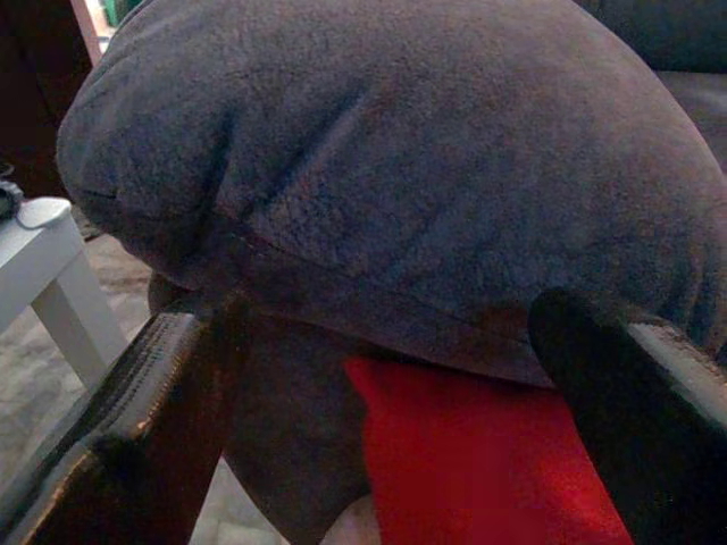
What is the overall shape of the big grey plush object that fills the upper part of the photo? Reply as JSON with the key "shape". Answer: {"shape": "rounded"}
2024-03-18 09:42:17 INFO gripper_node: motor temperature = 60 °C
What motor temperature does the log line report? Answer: The log line reports a motor temperature of 60 °C.
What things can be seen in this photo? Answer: A large grey cushion-like object, a red cloth-like item, part of a white table and two dark gripper fingers are in view.
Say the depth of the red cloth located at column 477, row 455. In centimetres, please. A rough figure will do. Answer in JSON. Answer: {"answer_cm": 16}
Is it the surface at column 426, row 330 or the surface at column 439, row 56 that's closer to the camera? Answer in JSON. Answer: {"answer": "surface at column 439, row 56"}
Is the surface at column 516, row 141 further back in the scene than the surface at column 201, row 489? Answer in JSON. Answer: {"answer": true}
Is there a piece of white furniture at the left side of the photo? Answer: Yes, part of a white piece of furniture is visible at the left.
